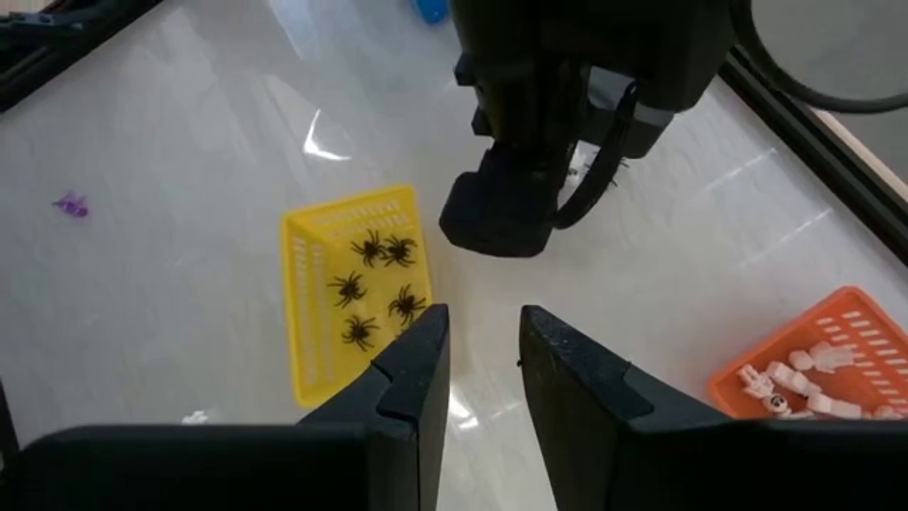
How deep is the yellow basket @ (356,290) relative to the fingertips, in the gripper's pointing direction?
26.7 cm.
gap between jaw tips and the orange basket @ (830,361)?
32.5 cm.
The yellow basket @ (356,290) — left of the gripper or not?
Yes.
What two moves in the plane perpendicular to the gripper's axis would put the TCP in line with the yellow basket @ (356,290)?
Left 9.2 cm, down 11.4 cm.
